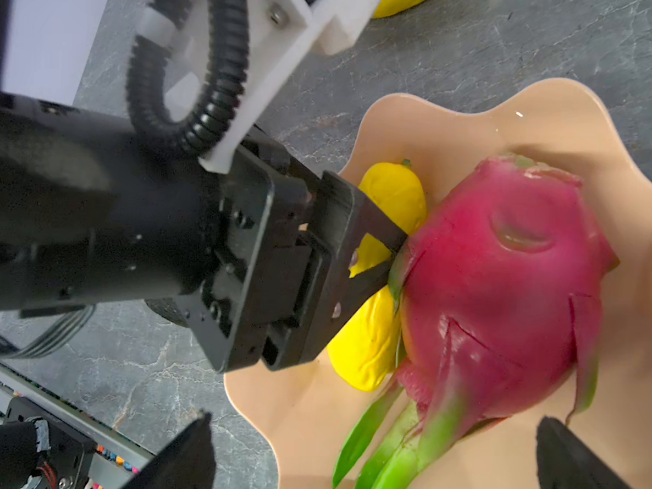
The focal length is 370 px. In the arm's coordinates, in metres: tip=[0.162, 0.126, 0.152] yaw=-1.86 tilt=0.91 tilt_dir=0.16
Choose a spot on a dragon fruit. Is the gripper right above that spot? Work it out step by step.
Dragon fruit: at (502, 266)
Where the gripper would land: (446, 411)
Offset right in the picture ≈ 0.029 m
Offset up in the picture ≈ 0.048 m
Picture right, in the arm's axes = (cos(yaw), sin(yaw)) = (cos(-1.86), sin(-1.86)) = (-0.285, -0.958)
Picture up, in the arm's axes = (-sin(yaw), cos(yaw)) = (0.958, -0.285)
Move = offset right * picture right + offset up * picture up = 0.029 * (-0.285, -0.958) + 0.048 * (0.958, -0.285) = (0.038, -0.041) m
Target = tip + move = (0.162, 0.126) + (0.038, -0.041) = (0.200, 0.085) m
Length of the move = sqrt(0.038^2 + (-0.041)^2) = 0.056 m
Lined up (within 0.02 m)? 0.056 >= 0.02, so no
